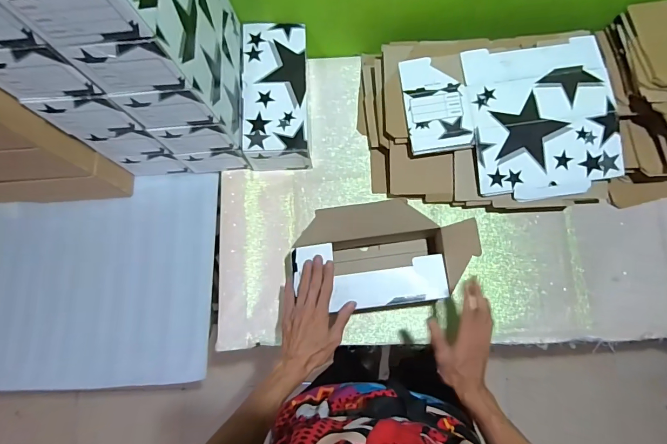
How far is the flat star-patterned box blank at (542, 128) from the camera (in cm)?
70.7
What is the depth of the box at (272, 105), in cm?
75.4
